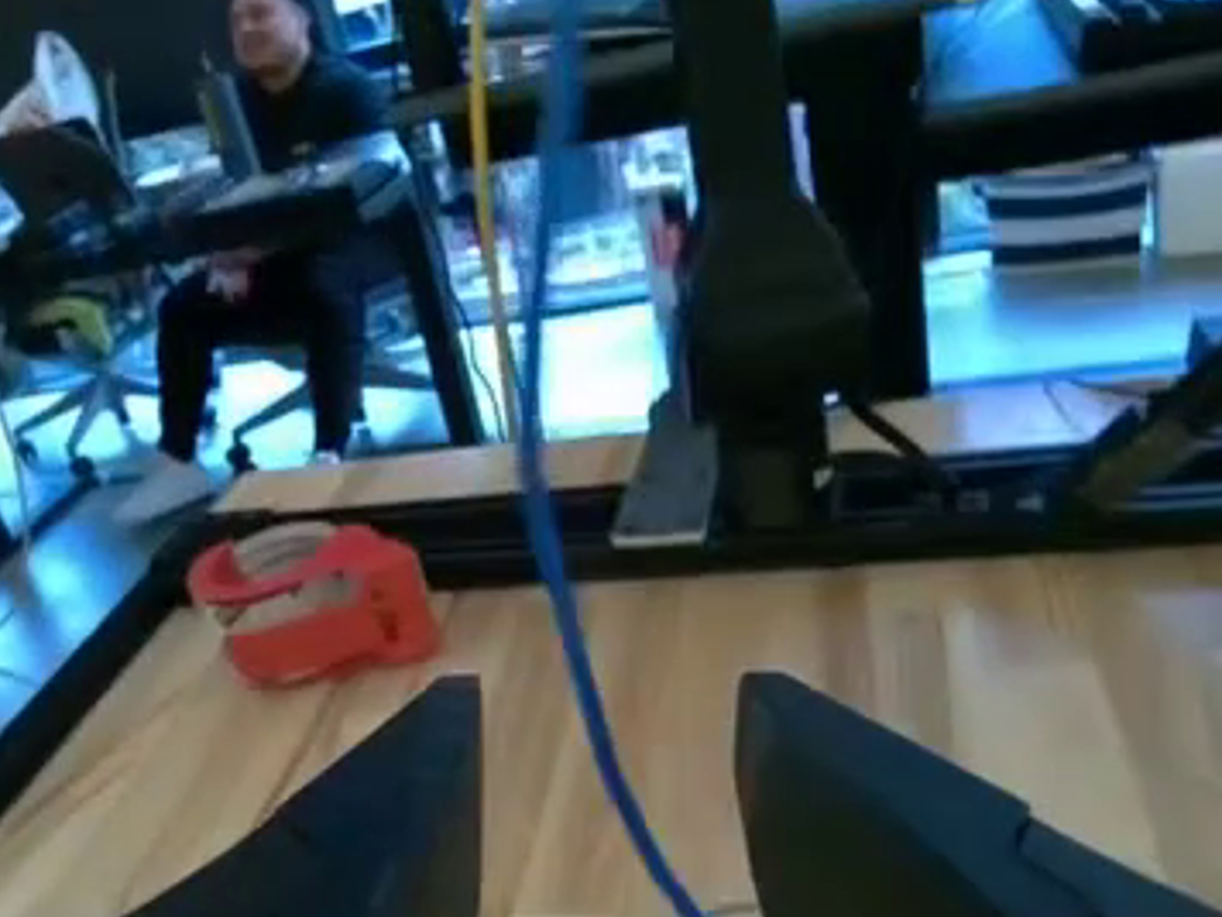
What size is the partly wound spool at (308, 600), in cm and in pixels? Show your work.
Physical size: about 11.0 cm
Endpoints: (214, 618), (423, 579)
Size in the image = sqrt((423 - 214)^2 + (618 - 579)^2) = 213 px
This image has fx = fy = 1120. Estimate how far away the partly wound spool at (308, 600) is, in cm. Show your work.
Distance from the camera = focal length * physical size / size in the image = 1120 * 11.0 / 213 = 57.8 cm
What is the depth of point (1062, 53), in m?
0.853
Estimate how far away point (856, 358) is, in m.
0.507
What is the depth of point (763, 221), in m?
0.486
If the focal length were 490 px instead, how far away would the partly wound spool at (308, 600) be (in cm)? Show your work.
Distance from the camera = focal length * physical size / size in the image = 490 * 11.0 / 213 = 25.3 cm
